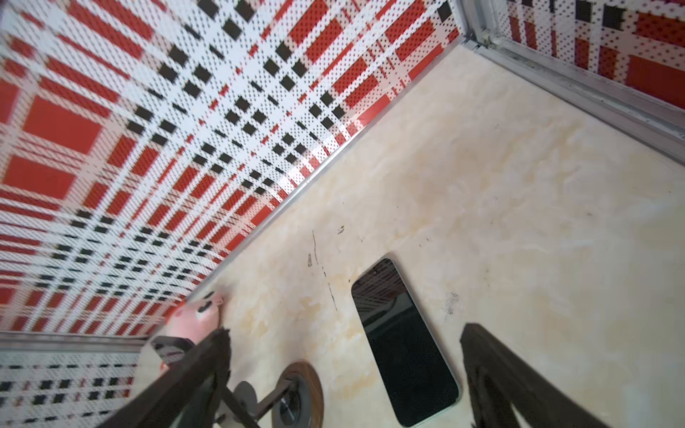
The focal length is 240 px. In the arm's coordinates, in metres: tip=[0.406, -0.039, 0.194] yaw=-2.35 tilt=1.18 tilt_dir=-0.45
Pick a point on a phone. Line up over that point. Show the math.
Phone: pixel (422, 387)
Spot straight below the gripper: (471, 366)
Gap right in the picture: about -0.046 m
Gap up in the picture: about -0.015 m
Picture right, in the arm's axes = (cos(yaw), sin(yaw)) = (cos(-2.35), sin(-2.35)) = (-0.703, -0.711)
Picture up, in the arm's axes = (-sin(yaw), cos(yaw)) = (0.711, -0.703)
Move = gap right * picture right + gap up * picture up = -0.046 * (-0.703, -0.711) + (-0.015) * (0.711, -0.703) = (0.022, 0.043) m
Goal = tip + move = (0.406, -0.039) + (0.022, 0.043) = (0.428, 0.004) m
Length of the move = sqrt(0.022^2 + 0.043^2) = 0.048 m
Lined up already (within 0.02 m)? 0.048 >= 0.02, so no
